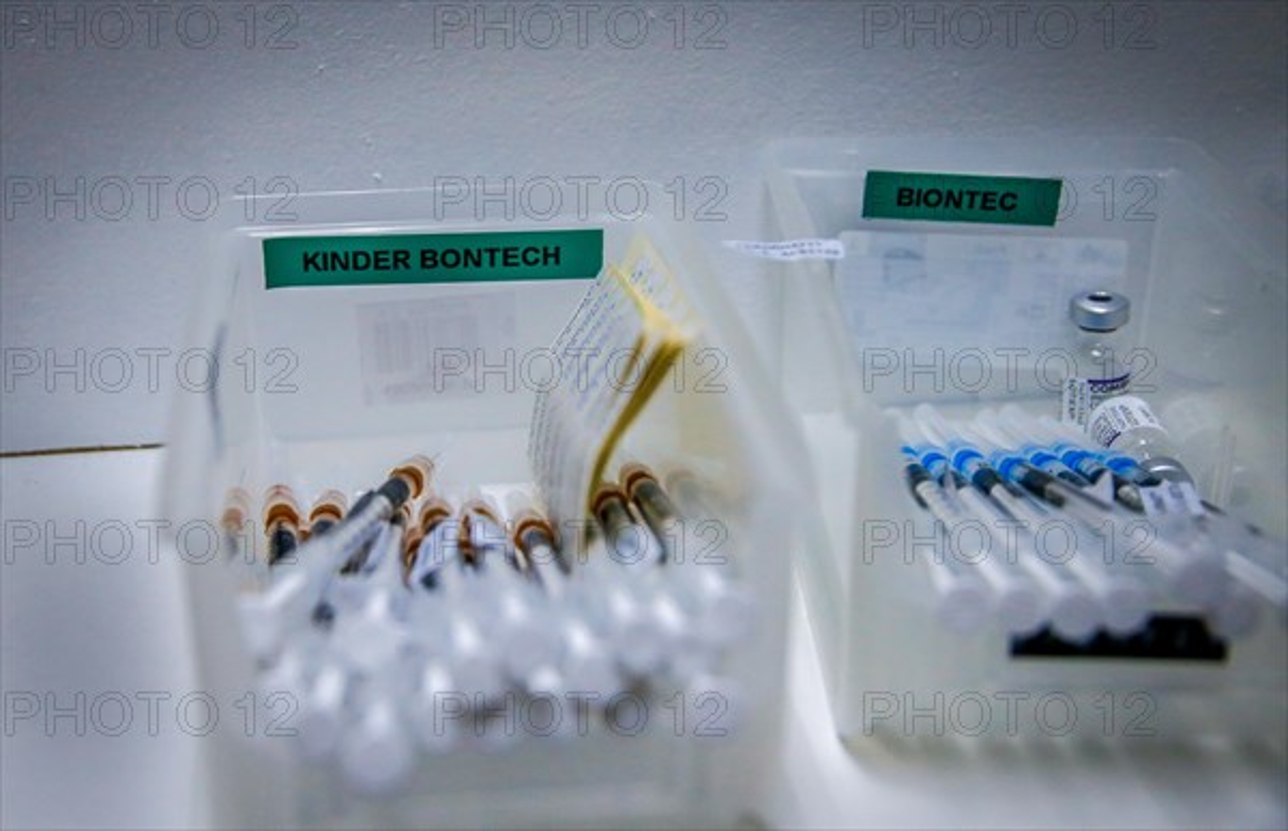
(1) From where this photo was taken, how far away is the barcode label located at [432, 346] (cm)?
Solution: 47.8 cm
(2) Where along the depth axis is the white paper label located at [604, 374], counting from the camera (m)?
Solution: 0.403 m
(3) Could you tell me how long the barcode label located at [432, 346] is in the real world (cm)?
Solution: 4.0 cm
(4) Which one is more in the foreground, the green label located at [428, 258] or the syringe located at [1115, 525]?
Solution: The syringe
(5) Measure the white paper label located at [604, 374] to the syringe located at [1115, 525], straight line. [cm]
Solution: 10.9 cm
